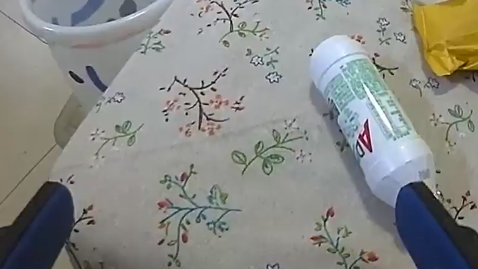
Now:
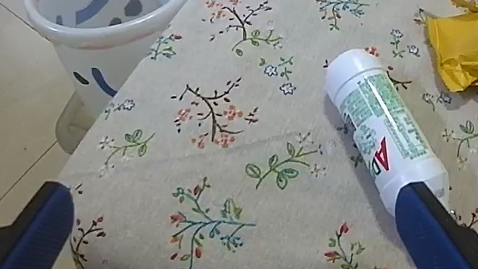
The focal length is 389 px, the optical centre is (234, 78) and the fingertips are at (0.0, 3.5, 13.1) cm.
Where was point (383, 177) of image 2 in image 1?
[367, 159]
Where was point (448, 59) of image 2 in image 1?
[435, 44]
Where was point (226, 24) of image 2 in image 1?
[214, 18]
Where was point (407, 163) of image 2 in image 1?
[391, 144]
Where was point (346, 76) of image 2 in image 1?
[328, 61]
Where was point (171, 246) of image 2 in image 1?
[158, 232]
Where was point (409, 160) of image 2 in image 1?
[392, 141]
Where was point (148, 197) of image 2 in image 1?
[136, 186]
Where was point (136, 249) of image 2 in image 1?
[124, 236]
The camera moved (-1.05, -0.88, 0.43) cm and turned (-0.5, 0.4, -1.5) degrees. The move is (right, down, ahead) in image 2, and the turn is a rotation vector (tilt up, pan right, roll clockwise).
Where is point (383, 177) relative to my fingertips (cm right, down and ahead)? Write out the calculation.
Same point in image 1: (367, 159)
Lens distortion: too large to triangulate
Depth ≈ 18.1 cm
Right of the camera ≈ 7.5 cm
Down from the camera ≈ 5.0 cm
From the fingertips = (right, down, depth) - fingertips = (7.5, 5.0, 18.1) - (0.0, 3.5, 13.1) = (7.5, 1.5, 5.0) cm
Would closing now pinch that exact spot? no
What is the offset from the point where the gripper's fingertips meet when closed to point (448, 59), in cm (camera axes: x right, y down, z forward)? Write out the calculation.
Same point in image 1: (435, 44)
Lens distortion: too large to triangulate
Depth ≈ 24.2 cm
Right of the camera ≈ 15.0 cm
Down from the camera ≈ -1.3 cm
From the fingertips = (right, down, depth) - fingertips = (15.0, -1.3, 24.2) - (0.0, 3.5, 13.1) = (15.0, -4.8, 11.1) cm
Would closing now pinch that exact spot? no
